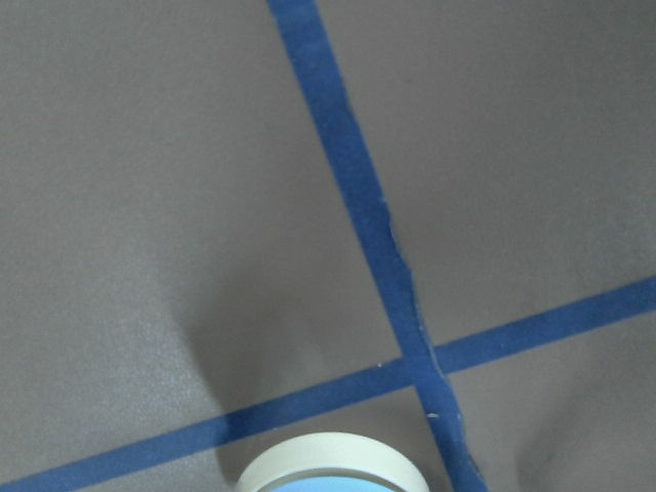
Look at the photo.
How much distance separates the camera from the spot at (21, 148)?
Roughly 5.2 in.

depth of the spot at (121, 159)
Roughly 5.2 in.

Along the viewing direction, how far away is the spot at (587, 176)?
Roughly 5.2 in.

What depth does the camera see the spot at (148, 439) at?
Roughly 6.3 in.

